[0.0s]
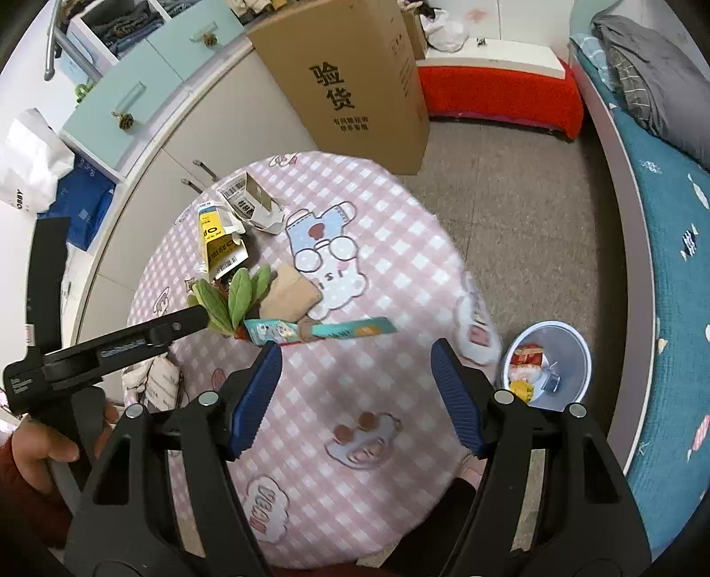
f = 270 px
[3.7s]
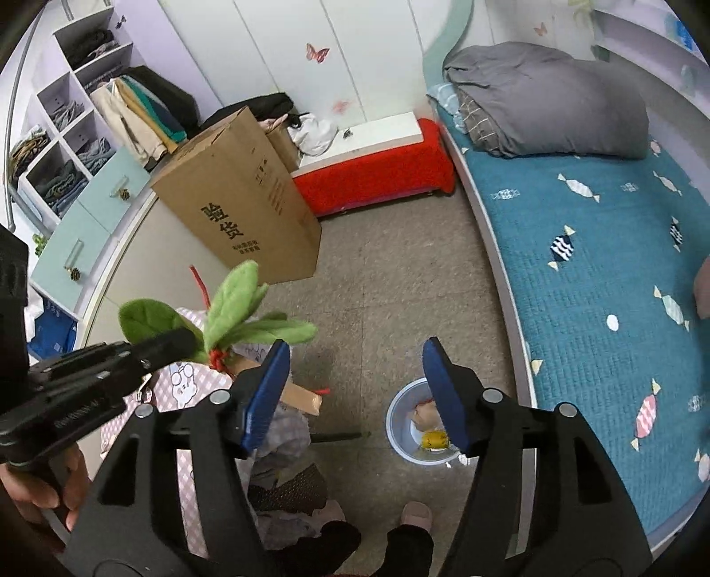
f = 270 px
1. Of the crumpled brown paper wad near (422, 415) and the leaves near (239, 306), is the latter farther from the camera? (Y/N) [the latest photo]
N
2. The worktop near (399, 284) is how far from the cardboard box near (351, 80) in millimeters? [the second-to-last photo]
I get 854 mm.
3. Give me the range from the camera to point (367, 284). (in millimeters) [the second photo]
That's 1253 mm.
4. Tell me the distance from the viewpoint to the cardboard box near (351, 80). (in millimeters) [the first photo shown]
I'd estimate 767 mm.
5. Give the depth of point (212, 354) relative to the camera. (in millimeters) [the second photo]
Roughly 140 mm from the viewpoint.
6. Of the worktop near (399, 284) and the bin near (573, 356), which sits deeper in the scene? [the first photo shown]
Farther: the bin
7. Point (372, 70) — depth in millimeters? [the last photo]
Approximately 1132 mm.
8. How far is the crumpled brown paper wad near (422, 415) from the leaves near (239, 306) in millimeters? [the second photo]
Looks like 843 mm.
